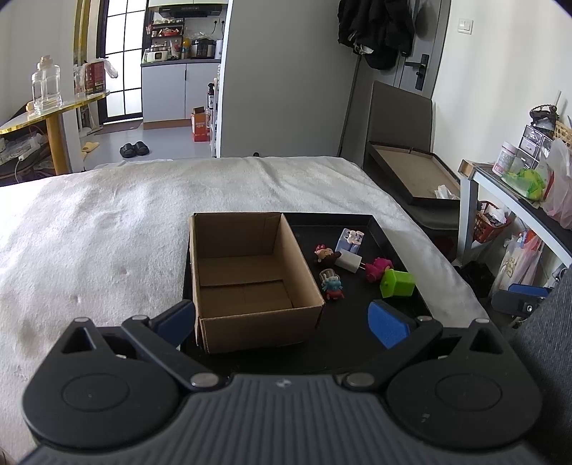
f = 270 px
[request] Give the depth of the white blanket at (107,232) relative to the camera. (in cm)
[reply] Depth: 47.8 centimeters.
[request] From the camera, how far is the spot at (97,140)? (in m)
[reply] Roughly 2.118 meters.
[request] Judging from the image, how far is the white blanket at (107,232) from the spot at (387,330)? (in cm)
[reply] Just about 56.1 centimeters.
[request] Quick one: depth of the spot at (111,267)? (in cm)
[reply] It's roughly 39.9 centimeters from the lens.
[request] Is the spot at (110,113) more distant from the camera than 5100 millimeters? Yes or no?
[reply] No
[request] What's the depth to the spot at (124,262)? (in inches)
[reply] 16.3 inches or so.
